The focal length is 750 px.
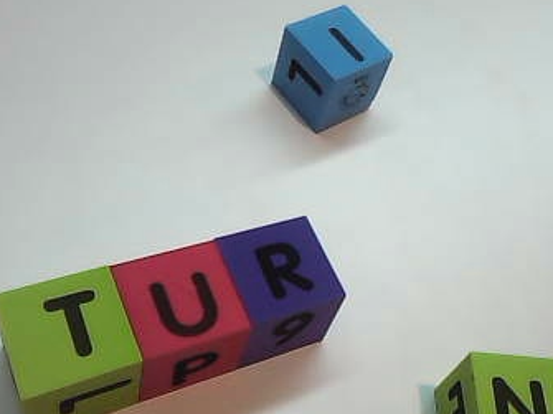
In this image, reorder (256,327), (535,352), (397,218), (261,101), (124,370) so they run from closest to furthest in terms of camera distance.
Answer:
(124,370) → (256,327) → (535,352) → (397,218) → (261,101)

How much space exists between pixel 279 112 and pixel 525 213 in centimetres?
17.7

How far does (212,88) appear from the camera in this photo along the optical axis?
499 mm

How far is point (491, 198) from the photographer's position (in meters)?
0.489

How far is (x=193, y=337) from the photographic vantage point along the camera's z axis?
1.115 ft

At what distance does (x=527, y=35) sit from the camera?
597mm

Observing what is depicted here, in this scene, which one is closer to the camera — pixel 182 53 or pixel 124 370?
pixel 124 370

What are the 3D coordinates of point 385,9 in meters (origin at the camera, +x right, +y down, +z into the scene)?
(0.085, -0.154, 0.581)

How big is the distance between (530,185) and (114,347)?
0.308 m

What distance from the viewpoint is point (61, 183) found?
0.435 metres

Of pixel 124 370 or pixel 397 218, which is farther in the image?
pixel 397 218

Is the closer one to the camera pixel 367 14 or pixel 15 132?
pixel 15 132

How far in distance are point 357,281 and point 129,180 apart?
0.475 ft

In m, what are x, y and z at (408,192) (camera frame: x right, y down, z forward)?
(0.085, -0.010, 0.480)

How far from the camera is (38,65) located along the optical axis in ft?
1.581

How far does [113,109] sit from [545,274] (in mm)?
289

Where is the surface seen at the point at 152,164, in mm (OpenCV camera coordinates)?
(-73, -25, 454)

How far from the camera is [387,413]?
389 millimetres

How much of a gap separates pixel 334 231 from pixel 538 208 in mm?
148

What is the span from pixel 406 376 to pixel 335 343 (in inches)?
1.69

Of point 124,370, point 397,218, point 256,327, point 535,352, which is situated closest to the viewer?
point 124,370

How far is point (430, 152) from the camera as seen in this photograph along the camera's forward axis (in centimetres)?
50.3

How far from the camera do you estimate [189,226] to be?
1.424ft
